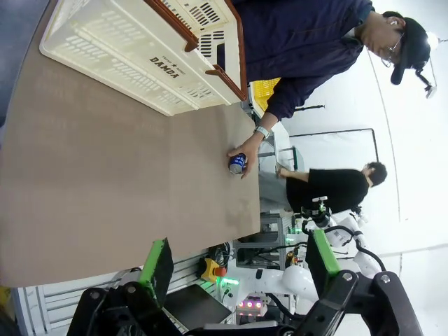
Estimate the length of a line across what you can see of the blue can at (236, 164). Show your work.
Physical size ≈ 7.9 cm
Opposite edges: (234, 173), (239, 153)
Apparent size = √((239 − 234)² + (173 − 153)²) = 21 px
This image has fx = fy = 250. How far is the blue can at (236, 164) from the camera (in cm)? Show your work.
Distance from the camera = focal length × physical size ÷ apparent size = 250 × 7.9 ÷ 21 = 94.0 cm
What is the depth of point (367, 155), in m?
4.234
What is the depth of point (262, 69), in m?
0.924
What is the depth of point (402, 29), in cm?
64.1
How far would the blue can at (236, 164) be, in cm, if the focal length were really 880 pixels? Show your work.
Distance from the camera = focal length × physical size ÷ apparent size = 880 × 7.9 ÷ 21 = 331.0 cm
